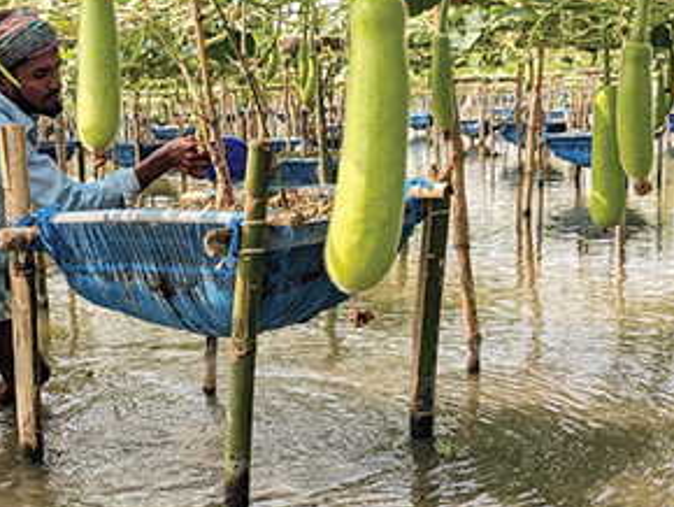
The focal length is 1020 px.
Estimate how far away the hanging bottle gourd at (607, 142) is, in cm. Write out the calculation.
Opposite edges: (607, 30), (599, 227)
Actual size ~ 32.8 cm
Apparent size = sqrt((607 - 599)**2 + (227 - 30)**2) = 197 px
Distance = focal length * actual size / apparent size = 1020 * 32.8 / 197 = 169.8 cm
